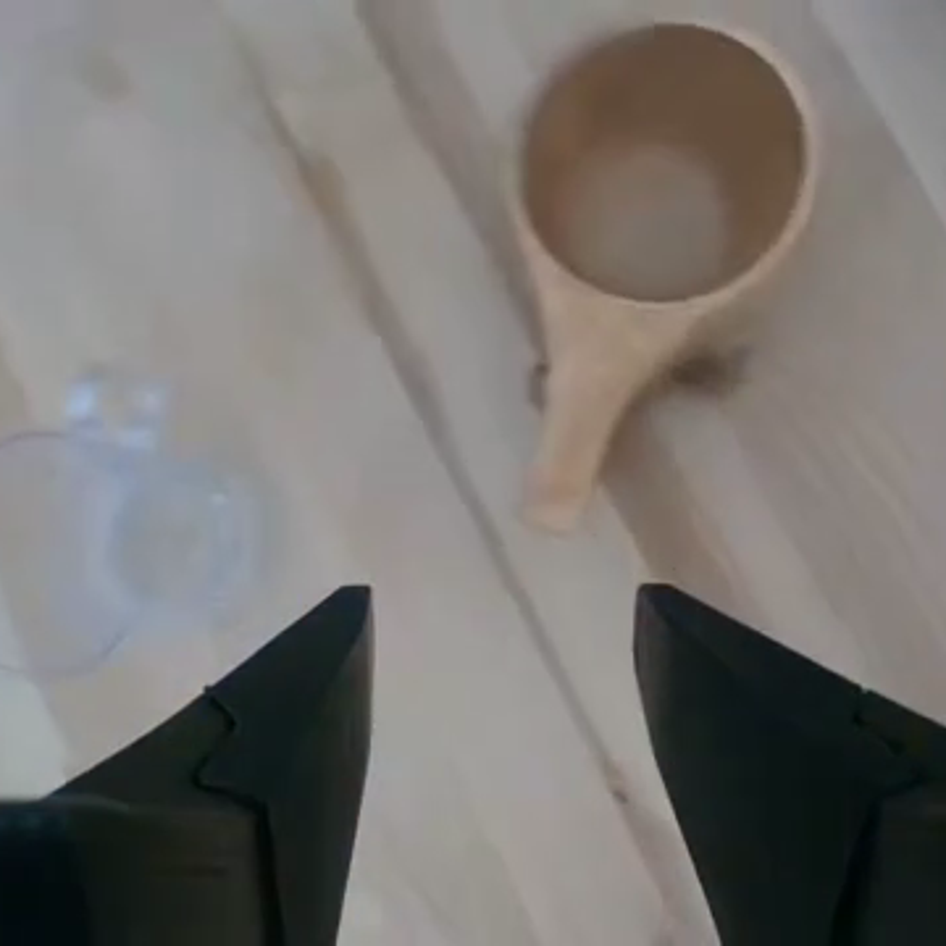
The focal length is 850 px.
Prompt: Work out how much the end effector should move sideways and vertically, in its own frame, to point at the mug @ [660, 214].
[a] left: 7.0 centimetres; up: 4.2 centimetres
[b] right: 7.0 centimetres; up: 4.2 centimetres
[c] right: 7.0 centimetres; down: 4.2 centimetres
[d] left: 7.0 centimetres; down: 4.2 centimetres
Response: [b]

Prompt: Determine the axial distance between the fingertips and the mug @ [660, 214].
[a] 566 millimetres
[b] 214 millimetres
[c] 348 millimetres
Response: [b]

